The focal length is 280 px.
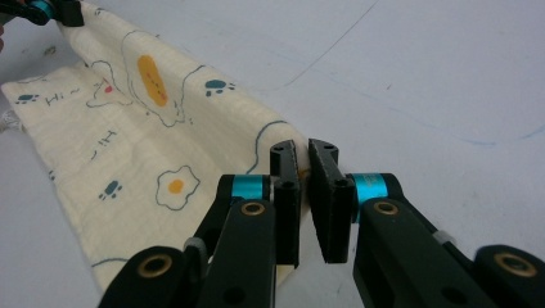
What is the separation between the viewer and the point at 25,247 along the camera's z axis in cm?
18.2

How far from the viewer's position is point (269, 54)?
0.703 ft

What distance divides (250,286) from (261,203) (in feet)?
0.086

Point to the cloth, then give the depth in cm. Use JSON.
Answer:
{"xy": [142, 128], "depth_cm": 20.8}

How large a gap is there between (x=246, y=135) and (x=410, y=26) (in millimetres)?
144

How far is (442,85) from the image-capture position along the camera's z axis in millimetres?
160

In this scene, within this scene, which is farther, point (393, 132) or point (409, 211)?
point (393, 132)

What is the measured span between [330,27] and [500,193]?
155 millimetres

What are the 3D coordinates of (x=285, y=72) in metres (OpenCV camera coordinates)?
(0.010, -0.058, 0.199)

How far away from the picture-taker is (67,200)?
0.191 m

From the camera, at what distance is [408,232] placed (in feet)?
0.197

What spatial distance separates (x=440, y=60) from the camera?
0.169m

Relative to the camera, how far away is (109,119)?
222mm

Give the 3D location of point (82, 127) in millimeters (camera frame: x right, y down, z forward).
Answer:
(-153, -21, 225)

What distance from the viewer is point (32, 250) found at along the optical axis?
0.584 ft

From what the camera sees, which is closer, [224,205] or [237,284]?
[237,284]

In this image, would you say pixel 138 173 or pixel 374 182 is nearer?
pixel 374 182

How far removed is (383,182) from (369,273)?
1.02 inches
